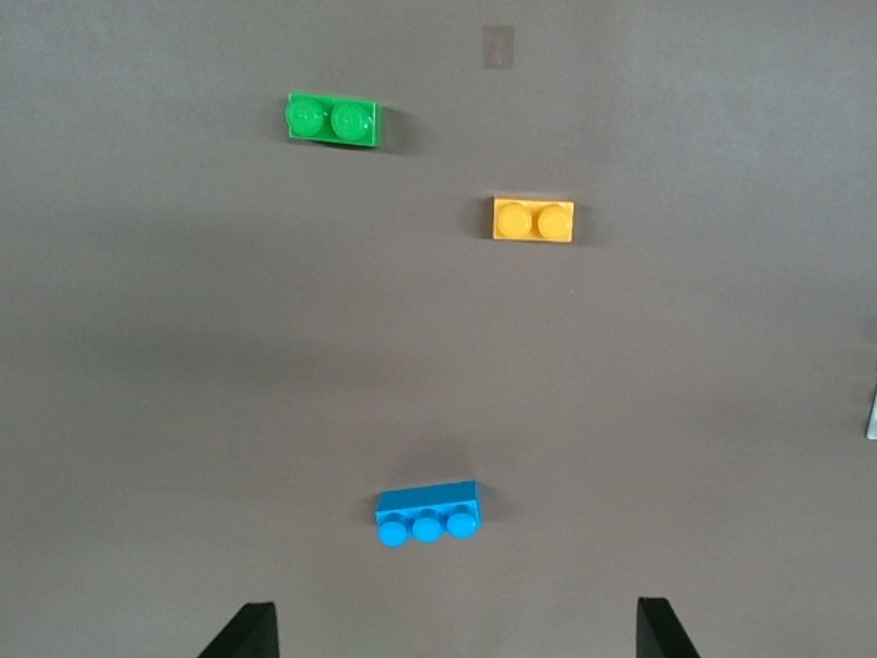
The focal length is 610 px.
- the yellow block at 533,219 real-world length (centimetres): 6.3
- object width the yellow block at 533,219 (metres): 0.033
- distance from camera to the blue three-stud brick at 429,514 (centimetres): 56.5
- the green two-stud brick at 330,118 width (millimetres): 31
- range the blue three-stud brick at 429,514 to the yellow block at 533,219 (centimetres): 28.2
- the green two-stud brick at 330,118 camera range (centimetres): 43.5
